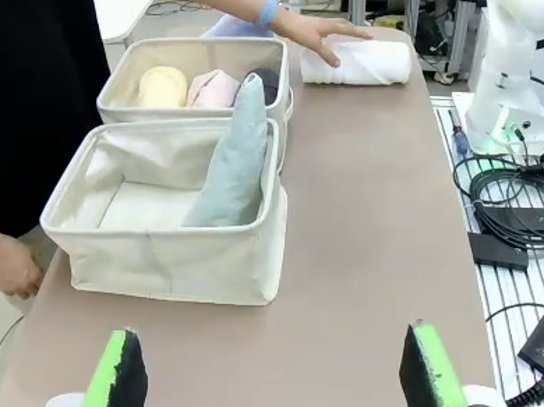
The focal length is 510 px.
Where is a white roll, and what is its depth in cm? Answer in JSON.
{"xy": [368, 62], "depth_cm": 92.8}
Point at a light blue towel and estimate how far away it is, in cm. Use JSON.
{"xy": [229, 197], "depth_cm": 62.4}
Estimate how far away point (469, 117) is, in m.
1.08
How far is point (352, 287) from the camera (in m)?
0.64
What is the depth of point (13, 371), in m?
0.56
